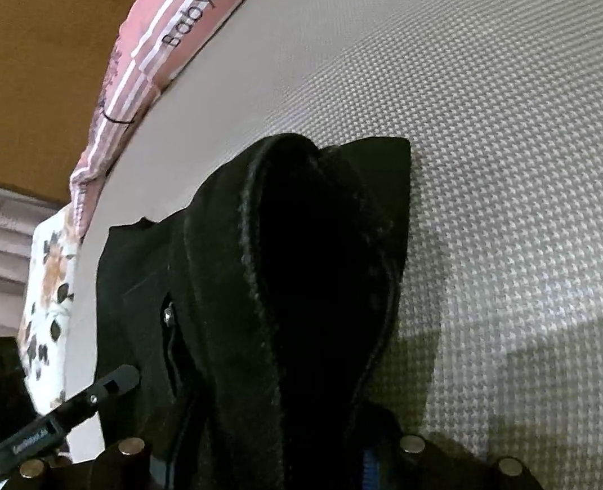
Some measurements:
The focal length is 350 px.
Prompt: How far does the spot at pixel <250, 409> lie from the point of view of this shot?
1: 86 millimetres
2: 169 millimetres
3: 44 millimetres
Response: 1: 86 millimetres

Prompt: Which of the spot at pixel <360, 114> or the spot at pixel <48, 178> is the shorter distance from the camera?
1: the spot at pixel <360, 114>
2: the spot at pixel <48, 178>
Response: 1: the spot at pixel <360, 114>

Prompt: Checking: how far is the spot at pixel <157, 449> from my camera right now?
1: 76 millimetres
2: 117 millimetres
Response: 1: 76 millimetres

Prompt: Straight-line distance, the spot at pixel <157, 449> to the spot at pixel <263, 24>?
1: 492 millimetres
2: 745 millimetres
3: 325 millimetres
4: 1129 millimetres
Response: 3: 325 millimetres

